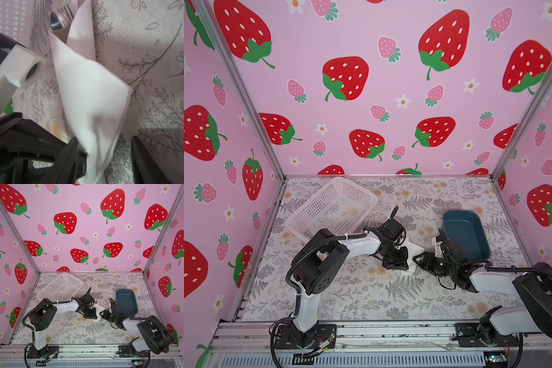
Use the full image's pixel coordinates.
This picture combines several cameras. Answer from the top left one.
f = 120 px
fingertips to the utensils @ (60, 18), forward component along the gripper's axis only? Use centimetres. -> 8.9
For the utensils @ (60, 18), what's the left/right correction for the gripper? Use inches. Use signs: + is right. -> -1.9
